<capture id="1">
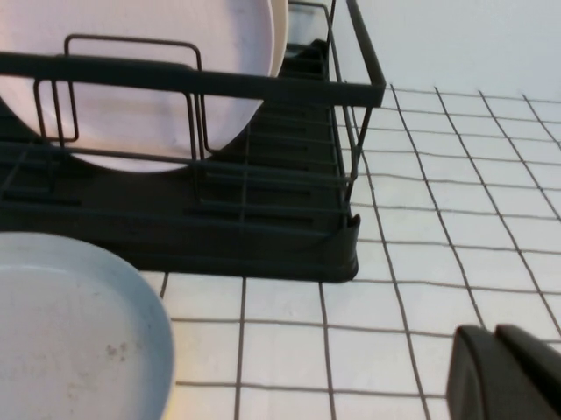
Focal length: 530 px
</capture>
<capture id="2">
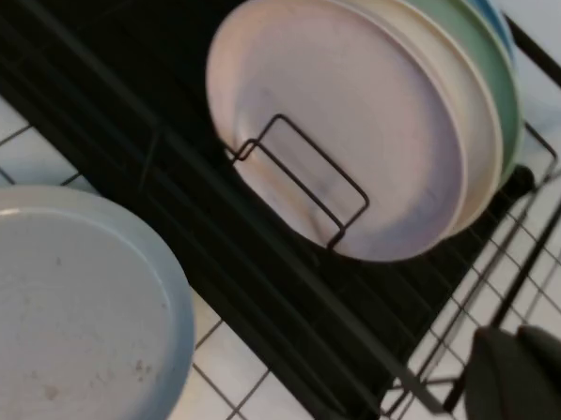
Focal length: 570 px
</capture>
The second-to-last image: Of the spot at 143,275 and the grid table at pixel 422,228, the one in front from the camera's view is the spot at 143,275.
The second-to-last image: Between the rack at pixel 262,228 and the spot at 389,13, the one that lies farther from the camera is the spot at 389,13.
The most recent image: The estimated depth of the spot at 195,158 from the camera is 13 inches.
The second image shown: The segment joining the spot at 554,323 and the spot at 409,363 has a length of 7 inches.
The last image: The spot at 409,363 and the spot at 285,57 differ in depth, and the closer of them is the spot at 285,57.
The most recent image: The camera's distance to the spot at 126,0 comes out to 20 inches.
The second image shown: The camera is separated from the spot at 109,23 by 19 inches.
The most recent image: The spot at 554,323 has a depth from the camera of 23 inches.
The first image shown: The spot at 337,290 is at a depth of 14 inches.
